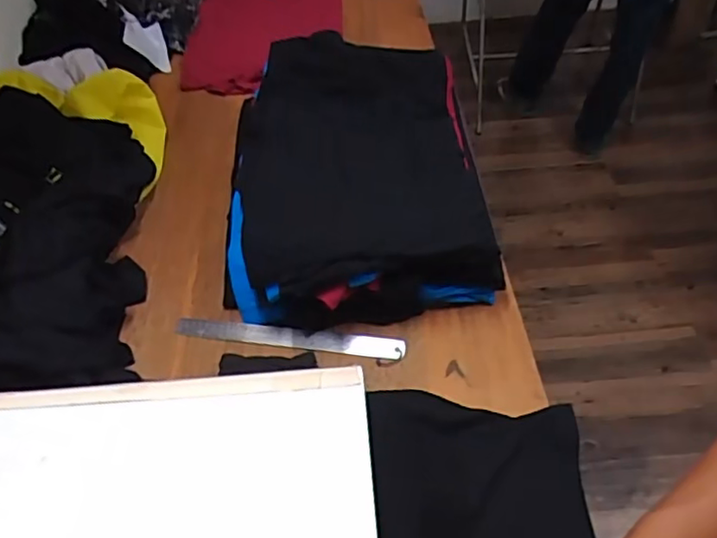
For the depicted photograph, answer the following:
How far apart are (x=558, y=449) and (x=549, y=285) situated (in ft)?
4.082

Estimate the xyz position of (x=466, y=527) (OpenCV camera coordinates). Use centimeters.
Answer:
(11.4, 27.1, 64.7)

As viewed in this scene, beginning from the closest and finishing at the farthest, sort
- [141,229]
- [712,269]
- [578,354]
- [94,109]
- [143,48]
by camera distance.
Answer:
[141,229] → [94,109] → [143,48] → [578,354] → [712,269]

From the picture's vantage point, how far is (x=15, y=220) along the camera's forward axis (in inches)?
35.83

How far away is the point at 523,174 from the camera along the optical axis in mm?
2192

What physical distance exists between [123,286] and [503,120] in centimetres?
184.8

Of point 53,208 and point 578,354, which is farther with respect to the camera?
point 578,354

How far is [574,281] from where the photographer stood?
191.0 centimetres

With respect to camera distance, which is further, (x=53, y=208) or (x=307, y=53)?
(x=307, y=53)

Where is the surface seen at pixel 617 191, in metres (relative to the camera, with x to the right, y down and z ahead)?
(0.908, -0.273, 2.156)

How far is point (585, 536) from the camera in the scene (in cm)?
63.7

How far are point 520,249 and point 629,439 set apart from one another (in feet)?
2.225

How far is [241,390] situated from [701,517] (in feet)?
1.352

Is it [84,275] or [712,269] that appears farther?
[712,269]

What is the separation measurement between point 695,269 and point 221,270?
5.231 ft

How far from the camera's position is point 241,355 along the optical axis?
2.758 feet

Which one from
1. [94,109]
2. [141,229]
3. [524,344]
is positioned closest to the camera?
[524,344]

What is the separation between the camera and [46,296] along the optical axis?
80.1 centimetres

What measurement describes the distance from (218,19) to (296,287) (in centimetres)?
87.0

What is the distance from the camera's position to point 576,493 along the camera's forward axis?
2.203ft

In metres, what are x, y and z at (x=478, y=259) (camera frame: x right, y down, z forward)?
(0.159, -0.013, 0.821)

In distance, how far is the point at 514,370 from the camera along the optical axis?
31.99 inches

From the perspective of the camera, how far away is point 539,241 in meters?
2.010
